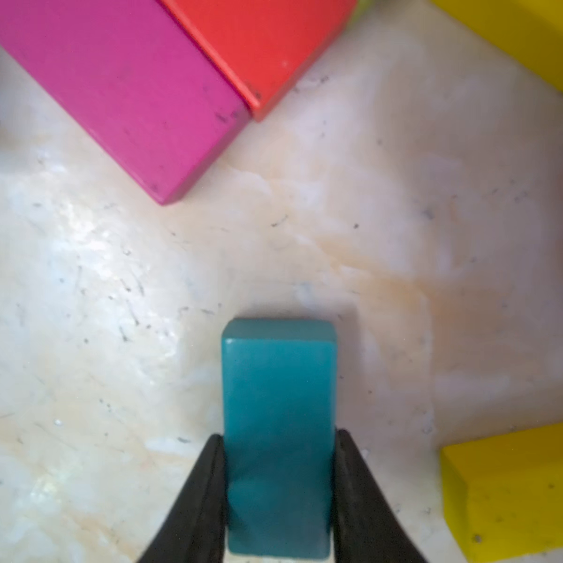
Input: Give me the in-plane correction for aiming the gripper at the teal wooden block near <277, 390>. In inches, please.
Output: right 0.0 in and up 1.0 in
